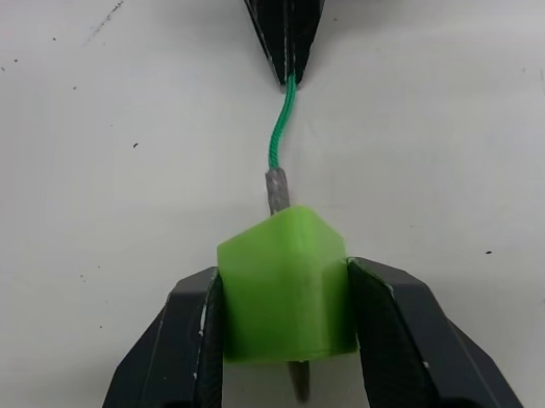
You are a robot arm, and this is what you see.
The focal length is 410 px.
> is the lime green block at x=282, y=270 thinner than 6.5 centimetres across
yes
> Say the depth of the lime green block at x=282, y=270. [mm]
approx. 80 millimetres
